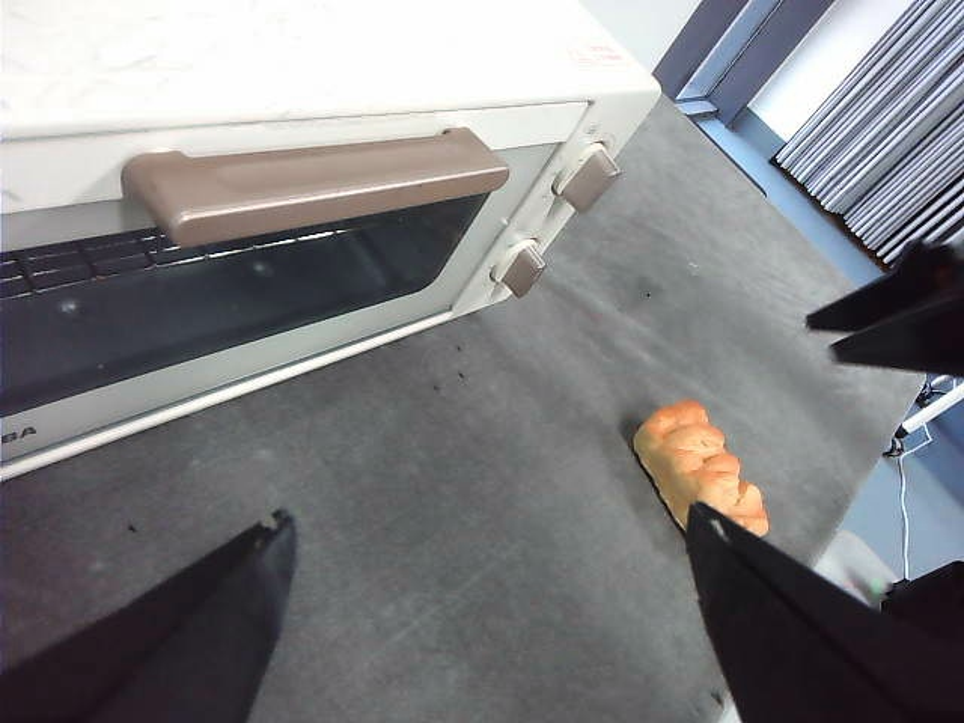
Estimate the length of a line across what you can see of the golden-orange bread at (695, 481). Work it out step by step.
True size ~ 5.8 cm
Edges: (664, 502), (735, 456)
Size in pixels = sqrt((735 - 664)**2 + (502 - 456)**2) = 85 px
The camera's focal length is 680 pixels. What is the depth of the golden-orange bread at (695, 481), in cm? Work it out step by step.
Distance = focal length * true size / size in pixels = 680 * 5.8 / 85 = 46.4 cm
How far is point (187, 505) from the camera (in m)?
0.324
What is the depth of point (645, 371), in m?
0.561
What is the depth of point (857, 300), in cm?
36.5
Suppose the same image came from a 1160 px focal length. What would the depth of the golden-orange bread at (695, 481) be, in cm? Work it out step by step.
Distance = focal length * true size / size in pixels = 1160 * 5.8 / 85 = 79.2 cm
